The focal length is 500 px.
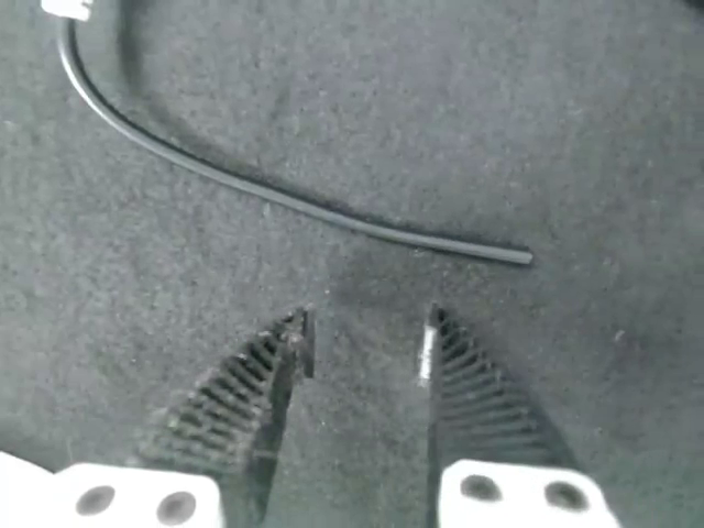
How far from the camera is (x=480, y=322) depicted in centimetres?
13.3

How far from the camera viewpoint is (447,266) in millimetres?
130

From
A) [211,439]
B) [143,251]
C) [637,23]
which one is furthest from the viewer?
[143,251]

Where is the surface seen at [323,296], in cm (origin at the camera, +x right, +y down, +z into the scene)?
(-0.6, 1.1, 13.5)

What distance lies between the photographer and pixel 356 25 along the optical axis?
0.117 m

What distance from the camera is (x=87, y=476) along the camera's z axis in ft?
0.241

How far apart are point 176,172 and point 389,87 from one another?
2.30 inches

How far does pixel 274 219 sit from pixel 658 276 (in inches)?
3.89

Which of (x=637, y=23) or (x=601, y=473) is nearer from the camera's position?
(x=637, y=23)

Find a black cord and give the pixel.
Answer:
(295, 202)

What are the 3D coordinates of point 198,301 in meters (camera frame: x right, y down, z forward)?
(-0.041, 0.013, 0.138)

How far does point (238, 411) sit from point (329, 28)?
0.087 metres

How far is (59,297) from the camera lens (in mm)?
141

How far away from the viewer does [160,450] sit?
3.17 inches

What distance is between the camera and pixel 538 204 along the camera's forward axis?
12.5 cm

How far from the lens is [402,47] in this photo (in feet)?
0.387

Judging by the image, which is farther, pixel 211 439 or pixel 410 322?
pixel 410 322

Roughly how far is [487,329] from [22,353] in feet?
0.435
